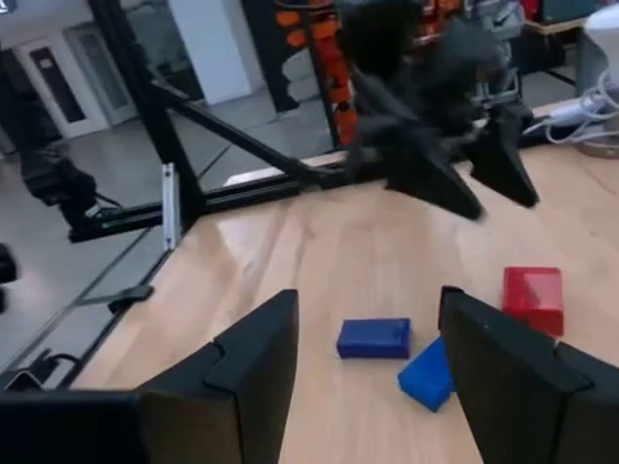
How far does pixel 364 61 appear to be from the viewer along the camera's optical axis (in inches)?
14.22

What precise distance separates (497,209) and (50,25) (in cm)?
560.6

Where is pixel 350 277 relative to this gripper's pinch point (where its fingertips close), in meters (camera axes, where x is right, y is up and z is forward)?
(0.031, -0.032, 0.359)

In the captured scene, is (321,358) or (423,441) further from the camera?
(321,358)

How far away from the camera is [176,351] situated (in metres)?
0.442

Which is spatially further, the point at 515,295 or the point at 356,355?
the point at 356,355

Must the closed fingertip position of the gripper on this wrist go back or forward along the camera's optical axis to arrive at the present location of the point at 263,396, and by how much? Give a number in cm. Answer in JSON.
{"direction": "back", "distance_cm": 3.8}

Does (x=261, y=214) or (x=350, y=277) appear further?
(x=261, y=214)

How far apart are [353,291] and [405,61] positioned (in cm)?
23.2

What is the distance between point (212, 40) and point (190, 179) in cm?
481.7

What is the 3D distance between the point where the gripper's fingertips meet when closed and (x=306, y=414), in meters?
0.251

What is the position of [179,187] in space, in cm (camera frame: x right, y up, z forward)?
(-22.5, 7.7, 73.5)

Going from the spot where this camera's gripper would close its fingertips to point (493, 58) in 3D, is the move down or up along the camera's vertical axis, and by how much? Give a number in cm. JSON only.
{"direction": "up", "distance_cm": 14.9}

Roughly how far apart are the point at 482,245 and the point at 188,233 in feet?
1.556

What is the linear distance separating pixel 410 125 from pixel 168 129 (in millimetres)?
505

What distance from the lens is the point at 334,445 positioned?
0.966 feet

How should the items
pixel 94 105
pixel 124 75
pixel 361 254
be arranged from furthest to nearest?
pixel 94 105
pixel 124 75
pixel 361 254

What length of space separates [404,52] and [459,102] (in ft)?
0.216

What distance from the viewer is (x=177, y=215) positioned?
0.703 m

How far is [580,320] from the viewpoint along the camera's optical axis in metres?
0.322

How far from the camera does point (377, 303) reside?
16.39 inches

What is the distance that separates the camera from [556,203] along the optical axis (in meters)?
0.476

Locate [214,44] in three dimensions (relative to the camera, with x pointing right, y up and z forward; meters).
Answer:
(-1.114, 2.213, 4.965)

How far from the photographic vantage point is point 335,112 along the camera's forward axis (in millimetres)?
2602

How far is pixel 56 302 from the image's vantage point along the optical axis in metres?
2.491

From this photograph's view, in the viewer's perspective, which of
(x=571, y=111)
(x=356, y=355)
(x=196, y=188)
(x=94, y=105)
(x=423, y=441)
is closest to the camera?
(x=423, y=441)

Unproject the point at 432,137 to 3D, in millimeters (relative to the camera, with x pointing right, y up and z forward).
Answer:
(91, 70, 303)
